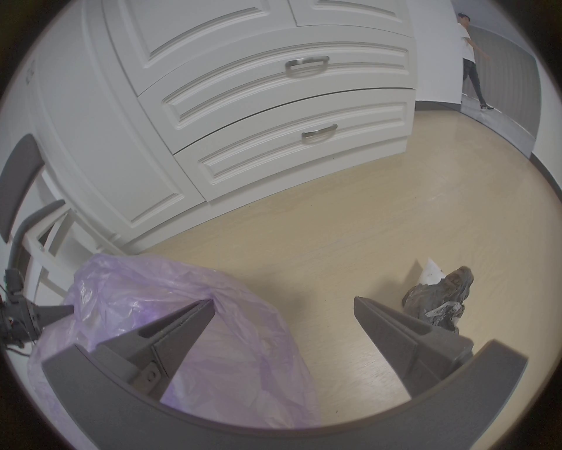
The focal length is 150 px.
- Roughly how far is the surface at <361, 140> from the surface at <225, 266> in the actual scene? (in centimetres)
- 56.4 centimetres.
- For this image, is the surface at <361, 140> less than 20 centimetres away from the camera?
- No.
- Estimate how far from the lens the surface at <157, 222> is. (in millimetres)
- 467 millimetres.
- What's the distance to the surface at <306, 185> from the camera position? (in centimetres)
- 50.8 centimetres.
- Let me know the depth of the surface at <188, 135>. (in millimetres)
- 310 millimetres.
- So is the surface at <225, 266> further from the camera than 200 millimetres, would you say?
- Yes.
